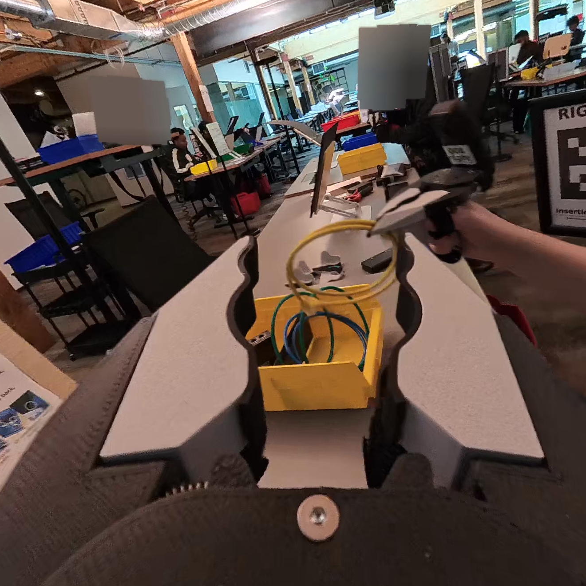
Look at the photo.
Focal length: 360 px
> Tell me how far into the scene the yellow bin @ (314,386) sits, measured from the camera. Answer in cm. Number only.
53.5
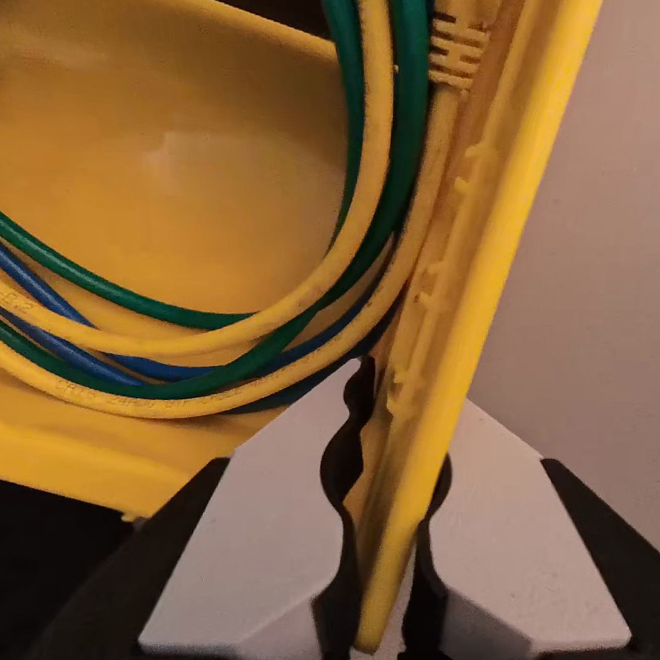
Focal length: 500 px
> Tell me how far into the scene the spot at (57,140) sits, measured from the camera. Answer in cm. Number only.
18.1
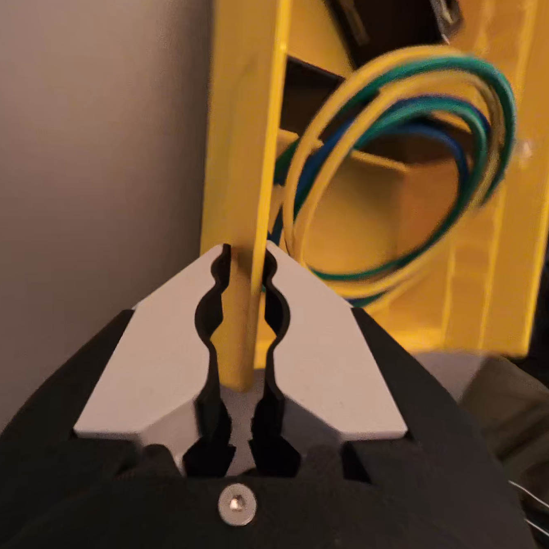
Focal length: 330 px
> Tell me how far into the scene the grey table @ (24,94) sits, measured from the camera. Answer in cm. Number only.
15.3
